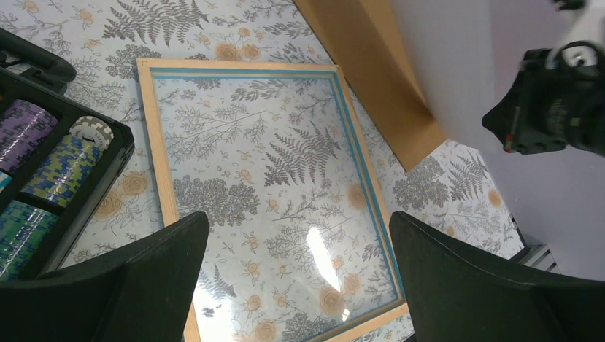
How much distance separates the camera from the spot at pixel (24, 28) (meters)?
0.389 m
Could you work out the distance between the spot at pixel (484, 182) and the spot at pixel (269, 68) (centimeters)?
52.2 cm
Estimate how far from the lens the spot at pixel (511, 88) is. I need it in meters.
0.329 m
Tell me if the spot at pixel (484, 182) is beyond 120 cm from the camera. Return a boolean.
false
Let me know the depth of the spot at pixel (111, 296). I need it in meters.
0.074 m
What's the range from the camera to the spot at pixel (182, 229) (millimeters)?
117 mm
